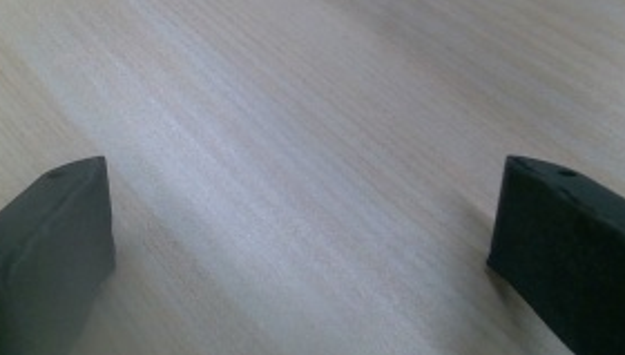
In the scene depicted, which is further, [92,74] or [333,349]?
[92,74]

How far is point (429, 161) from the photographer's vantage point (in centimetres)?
11.6

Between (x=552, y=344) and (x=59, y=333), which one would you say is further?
(x=552, y=344)

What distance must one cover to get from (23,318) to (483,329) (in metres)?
0.08

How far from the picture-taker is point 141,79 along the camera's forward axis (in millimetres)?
120

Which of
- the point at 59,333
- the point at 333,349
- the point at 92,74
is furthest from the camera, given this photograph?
the point at 92,74

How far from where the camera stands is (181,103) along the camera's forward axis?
117 mm

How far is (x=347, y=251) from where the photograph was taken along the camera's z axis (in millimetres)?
105

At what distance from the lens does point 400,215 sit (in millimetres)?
110

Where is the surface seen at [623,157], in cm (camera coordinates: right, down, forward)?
(7.3, -0.5, 12.2)

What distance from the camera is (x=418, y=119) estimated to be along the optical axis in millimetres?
122

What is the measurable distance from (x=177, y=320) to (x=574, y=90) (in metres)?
0.11

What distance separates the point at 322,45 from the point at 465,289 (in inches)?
2.73

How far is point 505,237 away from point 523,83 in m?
0.06

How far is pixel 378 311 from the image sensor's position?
100mm

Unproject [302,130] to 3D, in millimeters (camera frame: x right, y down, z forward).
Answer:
(-3, -11, 117)

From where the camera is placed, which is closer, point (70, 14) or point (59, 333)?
point (59, 333)

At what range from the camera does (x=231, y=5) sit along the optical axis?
5.25 inches

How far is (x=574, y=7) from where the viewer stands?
14.3 cm

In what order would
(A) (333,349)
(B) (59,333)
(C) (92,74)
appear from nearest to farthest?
(B) (59,333)
(A) (333,349)
(C) (92,74)

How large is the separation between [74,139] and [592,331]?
107mm

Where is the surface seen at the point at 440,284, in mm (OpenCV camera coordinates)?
(26, 22, 104)
